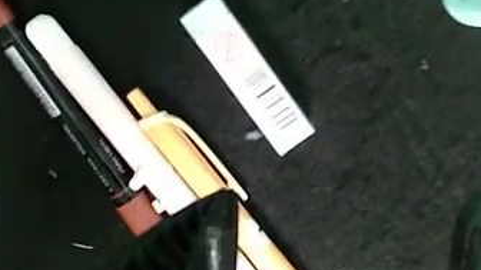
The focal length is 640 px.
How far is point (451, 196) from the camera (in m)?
0.26
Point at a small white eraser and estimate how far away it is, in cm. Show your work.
Location: (248, 75)
Opposite edges: (197, 5), (298, 145)
Span in the image = √((298 − 197)² + (145 − 5)²) = 173 px
True span ≈ 6.5 cm
Depth = focal length × true span ÷ span in the image = 640 × 6.5 ÷ 173 = 24.0 cm
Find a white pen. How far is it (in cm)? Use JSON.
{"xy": [115, 135], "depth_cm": 23.7}
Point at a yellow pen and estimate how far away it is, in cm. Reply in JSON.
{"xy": [252, 249], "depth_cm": 25.2}
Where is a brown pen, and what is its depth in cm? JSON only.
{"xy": [37, 82], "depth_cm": 23.4}
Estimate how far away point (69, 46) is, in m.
0.23
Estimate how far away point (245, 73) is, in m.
0.24
